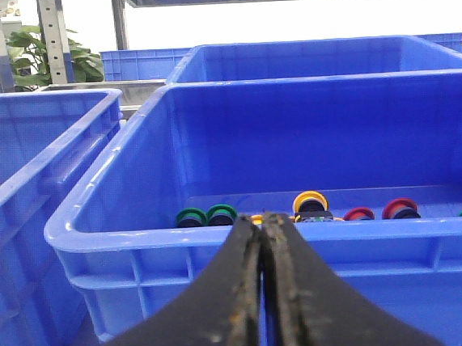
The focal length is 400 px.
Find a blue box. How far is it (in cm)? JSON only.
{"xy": [398, 53], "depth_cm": 76.3}
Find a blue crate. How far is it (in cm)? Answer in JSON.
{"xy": [35, 310], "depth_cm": 29.1}
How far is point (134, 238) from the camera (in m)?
0.210
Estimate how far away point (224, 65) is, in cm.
77.2
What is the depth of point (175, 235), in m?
0.211
